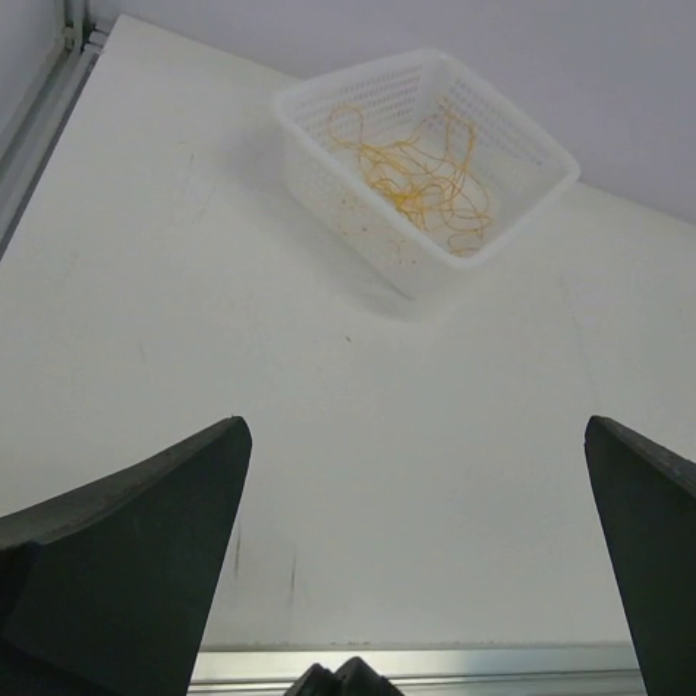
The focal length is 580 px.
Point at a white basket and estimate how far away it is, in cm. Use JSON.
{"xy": [522, 167], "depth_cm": 76.9}
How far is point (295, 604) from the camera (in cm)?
40.7
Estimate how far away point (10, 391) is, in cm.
40.5
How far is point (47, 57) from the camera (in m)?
0.62
